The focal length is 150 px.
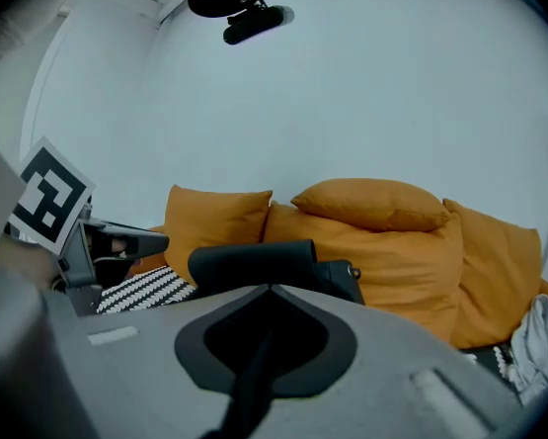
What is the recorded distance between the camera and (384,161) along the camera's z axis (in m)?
0.387

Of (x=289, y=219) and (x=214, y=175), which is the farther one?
(x=214, y=175)

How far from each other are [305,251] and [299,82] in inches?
23.72

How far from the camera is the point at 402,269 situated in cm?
20.9

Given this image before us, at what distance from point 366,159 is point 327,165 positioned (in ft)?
0.427

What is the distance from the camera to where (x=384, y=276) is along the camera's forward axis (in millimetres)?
223

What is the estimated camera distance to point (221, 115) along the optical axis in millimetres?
594

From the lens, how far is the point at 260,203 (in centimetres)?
41.1

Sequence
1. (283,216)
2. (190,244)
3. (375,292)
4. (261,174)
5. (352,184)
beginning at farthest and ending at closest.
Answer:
(261,174), (190,244), (283,216), (352,184), (375,292)

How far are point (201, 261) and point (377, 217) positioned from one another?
1.242 ft

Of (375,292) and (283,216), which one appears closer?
(375,292)

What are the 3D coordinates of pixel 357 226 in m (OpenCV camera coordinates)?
(0.198, 0.019, 0.326)

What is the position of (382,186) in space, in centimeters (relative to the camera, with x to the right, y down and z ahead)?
(25.1, -7.4, 29.6)

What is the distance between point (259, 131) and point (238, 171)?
19.0 cm

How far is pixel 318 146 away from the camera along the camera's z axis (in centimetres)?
46.4

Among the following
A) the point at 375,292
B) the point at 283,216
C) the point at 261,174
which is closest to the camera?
the point at 375,292

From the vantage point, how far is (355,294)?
0.615 ft

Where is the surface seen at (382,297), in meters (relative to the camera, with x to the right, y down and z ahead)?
(0.190, 0.138, 0.213)

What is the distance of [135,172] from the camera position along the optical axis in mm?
1095

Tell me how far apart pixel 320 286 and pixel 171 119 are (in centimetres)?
119.1

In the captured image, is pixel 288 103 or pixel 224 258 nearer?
pixel 224 258

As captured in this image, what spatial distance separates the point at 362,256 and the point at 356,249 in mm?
17

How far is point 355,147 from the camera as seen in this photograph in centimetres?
41.5
